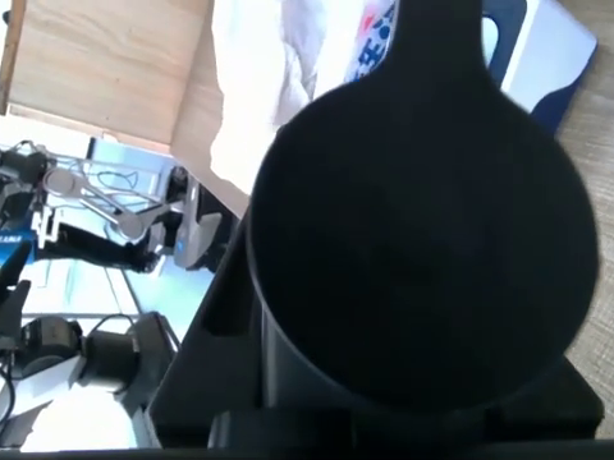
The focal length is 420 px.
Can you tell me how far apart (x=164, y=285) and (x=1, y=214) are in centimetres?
90.8

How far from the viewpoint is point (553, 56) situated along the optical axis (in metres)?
0.203

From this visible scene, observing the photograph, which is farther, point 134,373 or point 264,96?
point 134,373

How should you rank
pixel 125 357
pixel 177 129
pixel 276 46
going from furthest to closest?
pixel 177 129
pixel 125 357
pixel 276 46

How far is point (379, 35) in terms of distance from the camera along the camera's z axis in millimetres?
313

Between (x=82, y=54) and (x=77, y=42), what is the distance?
17 millimetres

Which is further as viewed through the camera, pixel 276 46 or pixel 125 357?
pixel 125 357

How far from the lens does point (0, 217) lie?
57.01 inches

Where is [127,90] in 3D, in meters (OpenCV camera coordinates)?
(-0.300, -0.235, 0.697)

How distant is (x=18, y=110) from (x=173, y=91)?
236 mm

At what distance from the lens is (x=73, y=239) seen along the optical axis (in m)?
2.081

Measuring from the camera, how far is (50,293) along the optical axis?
2364 mm

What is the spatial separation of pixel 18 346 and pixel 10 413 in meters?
0.085

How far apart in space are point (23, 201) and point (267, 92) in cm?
135.0

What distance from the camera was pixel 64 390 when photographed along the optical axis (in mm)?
558

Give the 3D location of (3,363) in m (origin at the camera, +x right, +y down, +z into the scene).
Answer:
(-0.368, 0.162, 0.503)

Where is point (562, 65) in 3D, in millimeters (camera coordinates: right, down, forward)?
(129, -83, 209)

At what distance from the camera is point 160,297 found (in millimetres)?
2235

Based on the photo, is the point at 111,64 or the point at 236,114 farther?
the point at 111,64

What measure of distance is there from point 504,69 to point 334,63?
0.160m

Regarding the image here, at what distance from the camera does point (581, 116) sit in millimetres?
228

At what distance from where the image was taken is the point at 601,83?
223mm

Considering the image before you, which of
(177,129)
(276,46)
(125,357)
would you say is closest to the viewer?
(276,46)
